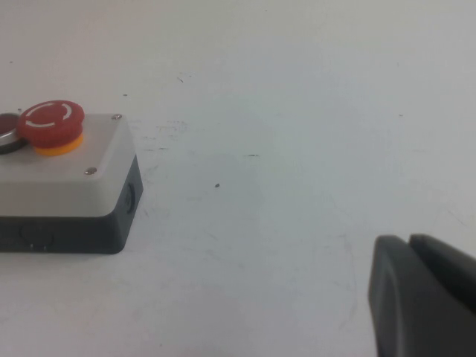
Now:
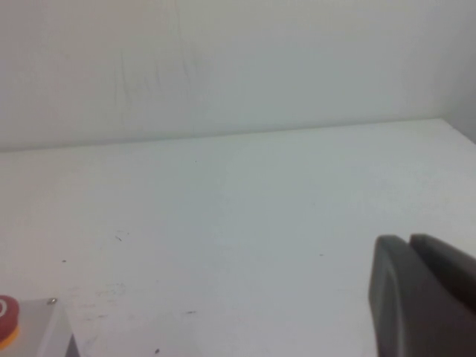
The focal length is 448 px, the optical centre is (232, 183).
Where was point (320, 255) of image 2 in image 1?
[398, 116]
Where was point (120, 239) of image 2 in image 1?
[182, 81]
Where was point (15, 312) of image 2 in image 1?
[80, 117]
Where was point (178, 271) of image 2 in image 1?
[241, 117]
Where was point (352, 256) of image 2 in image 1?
[435, 120]
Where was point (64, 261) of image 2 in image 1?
[125, 95]
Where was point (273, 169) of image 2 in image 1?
[353, 24]
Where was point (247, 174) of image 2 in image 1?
[323, 28]
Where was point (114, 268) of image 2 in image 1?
[175, 107]
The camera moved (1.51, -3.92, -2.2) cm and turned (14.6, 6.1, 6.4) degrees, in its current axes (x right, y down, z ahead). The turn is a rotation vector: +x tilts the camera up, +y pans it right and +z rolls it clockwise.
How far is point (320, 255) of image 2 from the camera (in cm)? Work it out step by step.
Match in image 1: (398, 116)
Lens distortion: small
Without the rotation = (398, 116) rotated by (-14.6, -6.1, -6.4) degrees = (342, 216)
Parallax in y = 216 − 255 = -39 px
Pixels from centre = 216 − 183 = 33 px
Depth = (focal length × move down − pixels from centre × move ahead) ÷ parallax = (448 × (-3.92) − 33 × (-2.2)) ÷ (-39) = (-1756.16 − (-72.6)) ÷ (-39) = -1683.56 ÷ (-39) = 43.2 cm
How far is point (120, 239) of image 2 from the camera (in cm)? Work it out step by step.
Match in image 1: (182, 81)
Lens distortion: small
Without the rotation = (182, 81) rotated by (-14.6, -6.1, -6.4) degrees = (130, 205)
Parallax in y = 205 − 239 = -34 px
Pixels from centre = 205 − 183 = 22 px
Depth = (focal length × move down − pixels from centre × move ahead) ÷ parallax = (448 × (-3.92) − 22 × (-2.2)) ÷ (-34) = (-1756.16 − (-48.4)) ÷ (-34) = -1707.76 ÷ (-34) = 50.2 cm
